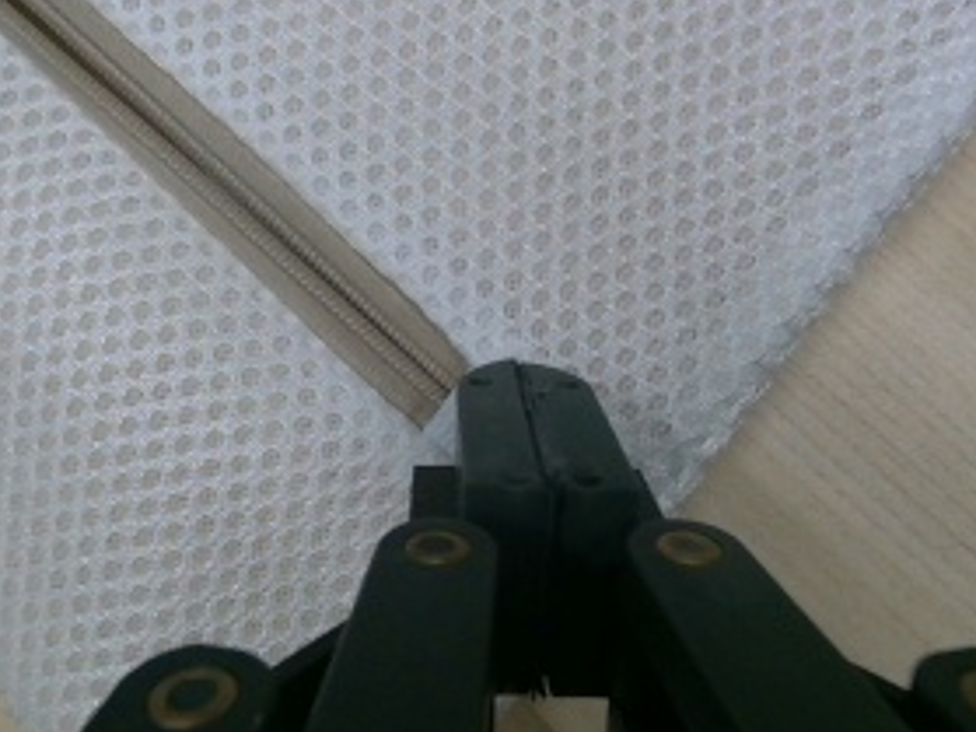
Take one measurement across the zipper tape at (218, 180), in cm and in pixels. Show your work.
Actual span ≈ 1.3 cm
Edge pixels: (176, 192), (232, 134)
Span in the image = √((232 − 176)² + (192 − 134)²) = 81 px
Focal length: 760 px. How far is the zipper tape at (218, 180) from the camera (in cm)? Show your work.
Depth = focal length × actual span / span in the image = 760 × 1.3 / 81 = 12.2 cm
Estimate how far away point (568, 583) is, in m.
0.076
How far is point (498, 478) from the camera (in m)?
0.077
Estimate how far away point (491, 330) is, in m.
0.101
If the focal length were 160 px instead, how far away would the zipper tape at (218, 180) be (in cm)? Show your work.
Depth = focal length × actual span / span in the image = 160 × 1.3 / 81 = 2.6 cm
